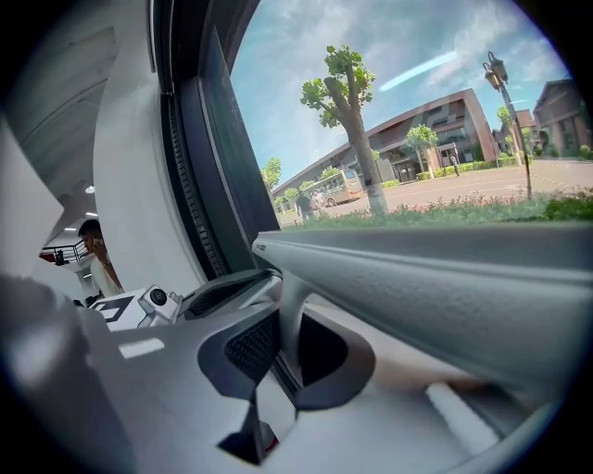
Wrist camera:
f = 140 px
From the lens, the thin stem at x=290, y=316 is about 0.08 m away.
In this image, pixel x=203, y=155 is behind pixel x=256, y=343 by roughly 0.19 m.
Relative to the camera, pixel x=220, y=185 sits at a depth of 0.28 m.
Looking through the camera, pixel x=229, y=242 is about 0.29 m away.
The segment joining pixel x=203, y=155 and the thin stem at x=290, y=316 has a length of 0.35 m.
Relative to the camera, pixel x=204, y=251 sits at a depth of 0.28 m.
